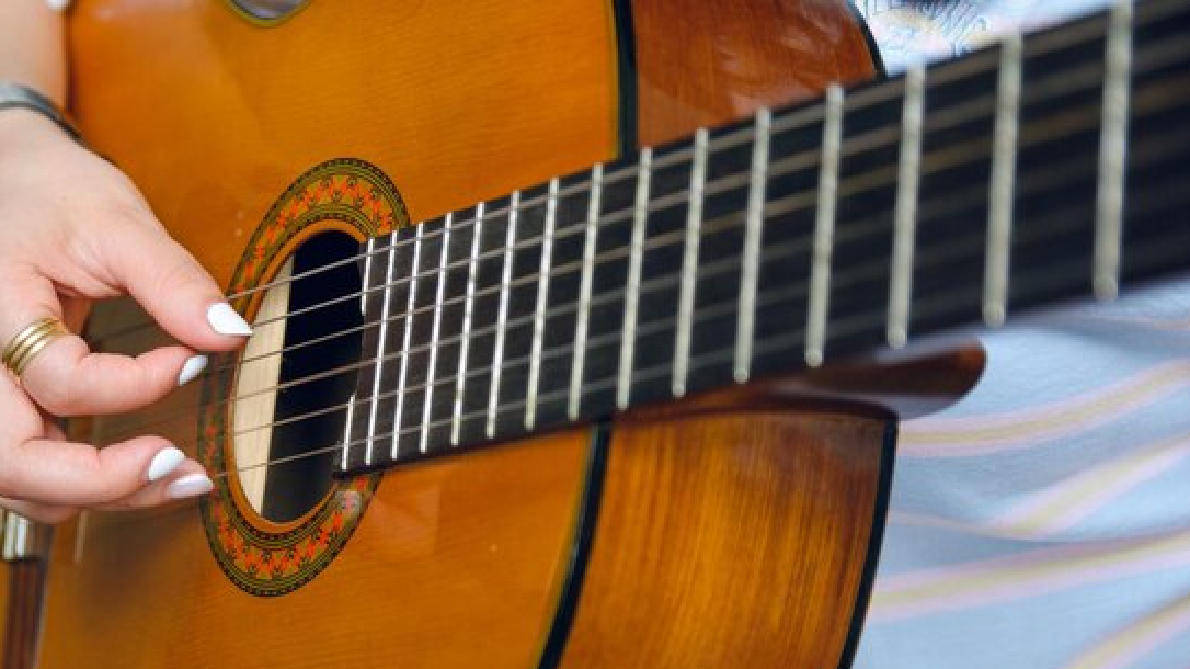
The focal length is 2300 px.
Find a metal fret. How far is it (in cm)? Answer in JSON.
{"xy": [1002, 183], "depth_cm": 47.6}
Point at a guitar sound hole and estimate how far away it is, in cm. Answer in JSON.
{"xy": [299, 380], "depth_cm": 64.0}
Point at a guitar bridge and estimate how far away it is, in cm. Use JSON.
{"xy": [23, 599], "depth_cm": 74.8}
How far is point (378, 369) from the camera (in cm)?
60.3
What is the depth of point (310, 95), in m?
0.67
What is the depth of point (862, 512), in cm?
57.8
